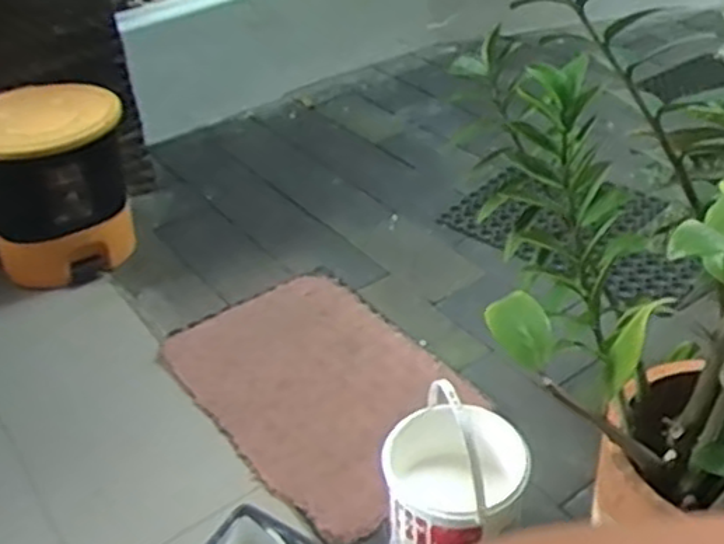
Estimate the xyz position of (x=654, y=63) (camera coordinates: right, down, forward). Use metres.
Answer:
(0.809, -0.574, 2.273)

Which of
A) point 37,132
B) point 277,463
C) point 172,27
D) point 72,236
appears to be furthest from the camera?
point 172,27

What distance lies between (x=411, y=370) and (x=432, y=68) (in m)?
1.354

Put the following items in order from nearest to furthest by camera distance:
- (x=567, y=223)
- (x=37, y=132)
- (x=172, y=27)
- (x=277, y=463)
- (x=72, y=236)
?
(x=567, y=223) < (x=277, y=463) < (x=37, y=132) < (x=72, y=236) < (x=172, y=27)

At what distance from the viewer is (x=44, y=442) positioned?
1538mm

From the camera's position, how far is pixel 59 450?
1531 mm

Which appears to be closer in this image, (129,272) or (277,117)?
(129,272)

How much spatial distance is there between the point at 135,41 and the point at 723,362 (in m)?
1.811

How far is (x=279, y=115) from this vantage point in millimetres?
2210

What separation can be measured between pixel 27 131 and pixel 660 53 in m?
1.663

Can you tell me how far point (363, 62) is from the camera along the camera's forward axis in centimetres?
247.0

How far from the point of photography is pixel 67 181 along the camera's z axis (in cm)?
154.1

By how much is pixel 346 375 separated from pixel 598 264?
75.8 centimetres

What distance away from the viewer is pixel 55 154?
58.09 inches

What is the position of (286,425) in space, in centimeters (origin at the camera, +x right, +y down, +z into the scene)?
(-12.2, 24.7, 132.3)

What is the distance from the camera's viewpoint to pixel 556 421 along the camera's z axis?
1.294m

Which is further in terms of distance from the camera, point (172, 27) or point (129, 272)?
point (172, 27)

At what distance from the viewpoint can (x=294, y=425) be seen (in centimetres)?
137.2

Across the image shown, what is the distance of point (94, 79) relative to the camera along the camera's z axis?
5.507 ft

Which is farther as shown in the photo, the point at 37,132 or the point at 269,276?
the point at 269,276

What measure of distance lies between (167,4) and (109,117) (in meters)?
0.975

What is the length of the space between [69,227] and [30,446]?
0.428 metres

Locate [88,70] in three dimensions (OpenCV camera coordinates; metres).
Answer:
(-0.556, -0.409, 1.669)
